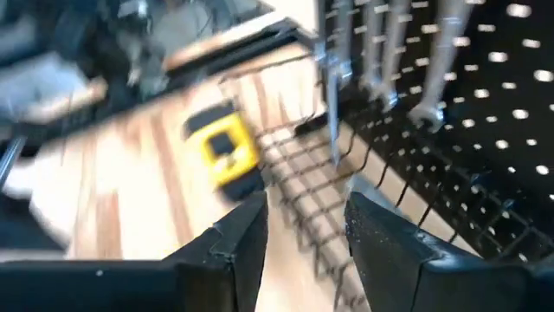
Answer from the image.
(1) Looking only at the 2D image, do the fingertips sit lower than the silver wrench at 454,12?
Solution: yes
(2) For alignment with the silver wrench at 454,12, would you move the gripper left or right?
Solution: right
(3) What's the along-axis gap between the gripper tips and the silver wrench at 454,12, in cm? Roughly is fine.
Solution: 9cm
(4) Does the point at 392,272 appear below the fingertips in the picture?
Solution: yes
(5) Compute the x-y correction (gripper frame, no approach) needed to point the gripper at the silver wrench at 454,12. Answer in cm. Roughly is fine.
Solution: right 9cm; up 8cm
